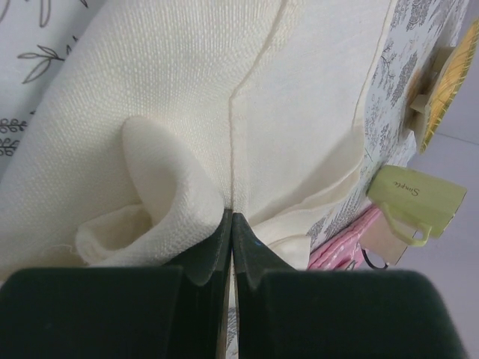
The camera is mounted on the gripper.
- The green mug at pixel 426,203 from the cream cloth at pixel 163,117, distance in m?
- 0.418 m
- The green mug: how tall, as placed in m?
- 0.107 m
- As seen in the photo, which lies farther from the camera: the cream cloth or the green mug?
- the green mug
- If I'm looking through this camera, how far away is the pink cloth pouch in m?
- 0.417 m
